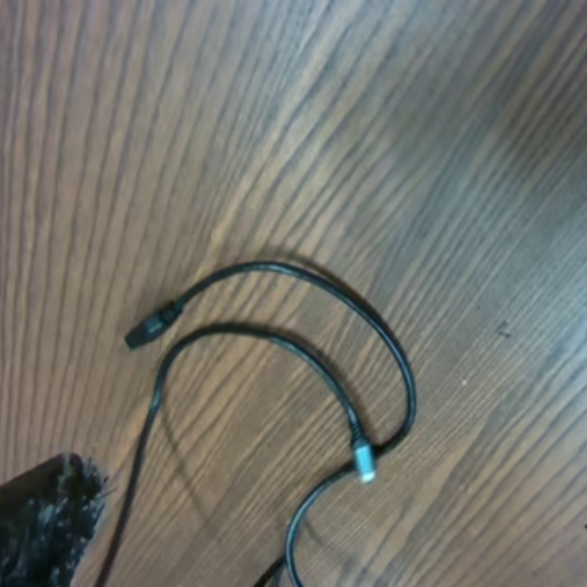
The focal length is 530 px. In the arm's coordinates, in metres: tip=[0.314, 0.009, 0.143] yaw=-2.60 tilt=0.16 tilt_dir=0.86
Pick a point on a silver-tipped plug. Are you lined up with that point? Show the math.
Silver-tipped plug: pixel (361, 449)
Where the gripper would land: (422, 210)
Gap right in the picture ≈ -0.025 m
Gap up in the picture ≈ -0.137 m
Picture right, in the arm's axes = (cos(yaw), sin(yaw)) = (cos(-2.60), sin(-2.60)) = (-0.857, -0.516)
Picture up, in the arm's axes = (-sin(yaw), cos(yaw)) = (0.516, -0.857)
Move = gap right × picture right + gap up × picture up = -0.025 × (-0.857, -0.516) + (-0.137) × (0.516, -0.857) = (-0.049, 0.130) m
New position = tip + move = (0.314, 0.009) + (-0.049, 0.130) = (0.265, 0.139) m
Length of the move = √((-0.049)² + 0.130²) = 0.139 m
Lined up (within 0.02 m)? 0.139 ≥ 0.02, so no
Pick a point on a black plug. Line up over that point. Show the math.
Black plug: pixel (162, 318)
Where the gripper would land: (422, 210)
Gap right in the picture ≈ -0.133 m
Gap up in the picture ≈ -0.067 m
Picture right, in the arm's axes = (cos(yaw), sin(yaw)) = (cos(-2.60), sin(-2.60)) = (-0.857, -0.516)
Picture up, in the arm's axes = (-sin(yaw), cos(yaw)) = (0.516, -0.857)
Move = gap right × picture right + gap up × picture up = -0.133 × (-0.857, -0.516) + (-0.067) × (0.516, -0.857) = (0.079, 0.126) m
New position = tip + move = (0.314, 0.009) + (0.079, 0.126) = (0.393, 0.135) m
Length of the move = √(0.079² + 0.126²) = 0.149 m
Lined up already (within 0.02 m)? 0.149 ≥ 0.02, so no
